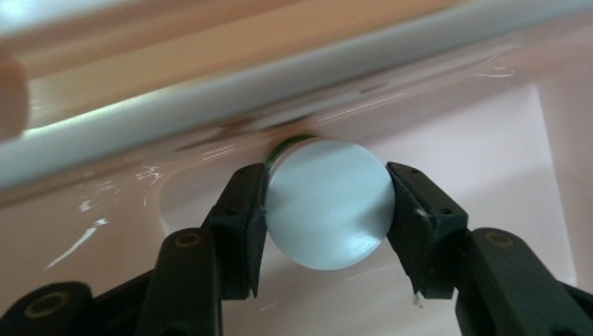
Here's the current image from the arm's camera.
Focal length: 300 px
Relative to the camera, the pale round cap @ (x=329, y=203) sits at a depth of 4 inches.
